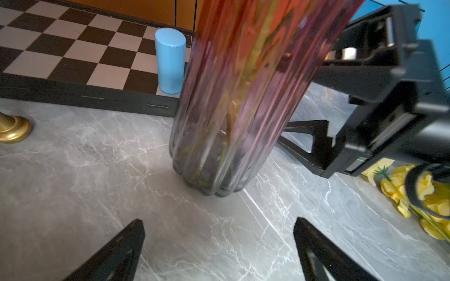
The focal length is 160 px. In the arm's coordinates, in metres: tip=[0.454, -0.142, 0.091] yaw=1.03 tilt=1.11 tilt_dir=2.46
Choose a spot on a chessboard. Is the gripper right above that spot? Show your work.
Chessboard: at (73, 53)
Where the gripper would land: (199, 238)
Error right in the image ≈ -0.171 m
Error up in the image ≈ 0.172 m
Image right, in the arm's axes = (cos(yaw), sin(yaw)) = (cos(1.03), sin(1.03)) = (0.515, 0.857)
Image up, in the arm's axes = (-sin(yaw), cos(yaw)) = (-0.857, 0.515)
Move = error right × image right + error up × image up = -0.171 × (0.515, 0.857) + 0.172 × (-0.857, 0.515) = (-0.235, -0.058) m
Goal = tip + move = (0.454, -0.142) + (-0.235, -0.058) = (0.219, -0.200) m
Distance to move = √((-0.235)² + (-0.058)²) = 0.242 m
Lined up (within 0.02 m)? 0.242 ≥ 0.02, so no
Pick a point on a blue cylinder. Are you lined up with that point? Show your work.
Blue cylinder: at (170, 60)
Where the gripper would land: (199, 238)
Error right in the image ≈ -0.054 m
Error up in the image ≈ 0.138 m
Image right, in the arm's axes = (cos(yaw), sin(yaw)) = (cos(1.03), sin(1.03)) = (0.515, 0.857)
Image up, in the arm's axes = (-sin(yaw), cos(yaw)) = (-0.857, 0.515)
Move = error right × image right + error up × image up = -0.054 × (0.515, 0.857) + 0.138 × (-0.857, 0.515) = (-0.146, 0.025) m
Goal = tip + move = (0.454, -0.142) + (-0.146, 0.025) = (0.308, -0.117) m
Distance to move = √((-0.146)² + 0.025²) = 0.148 m
Lined up (within 0.02 m)? 0.148 ≥ 0.02, so no
